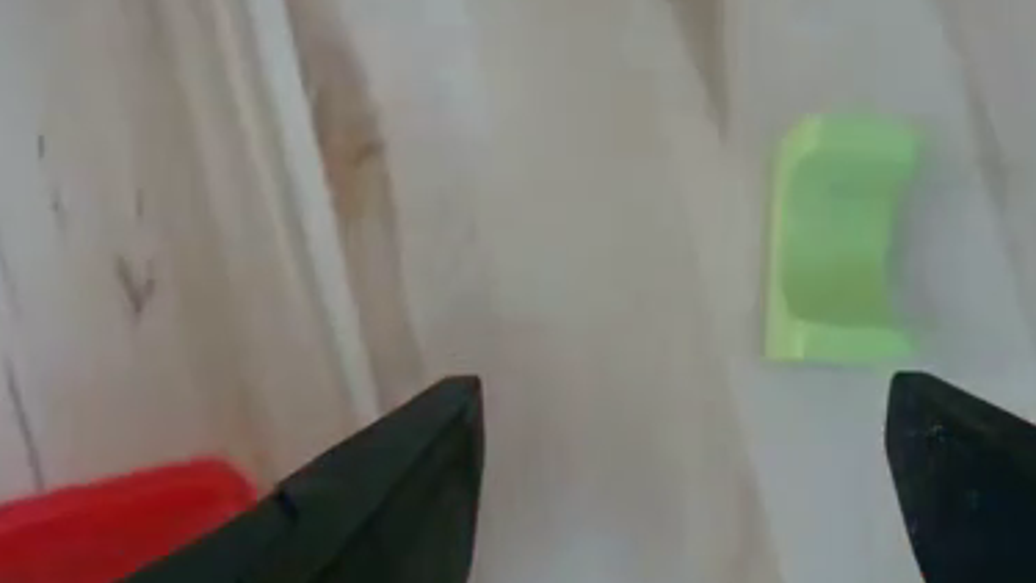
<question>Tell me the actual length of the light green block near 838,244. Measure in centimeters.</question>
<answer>6.2 cm, roughly.</answer>
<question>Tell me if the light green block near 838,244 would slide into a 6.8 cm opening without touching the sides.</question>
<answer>yep</answer>
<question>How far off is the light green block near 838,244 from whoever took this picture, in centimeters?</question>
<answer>It's roughly 24.3 cm from the lens.</answer>
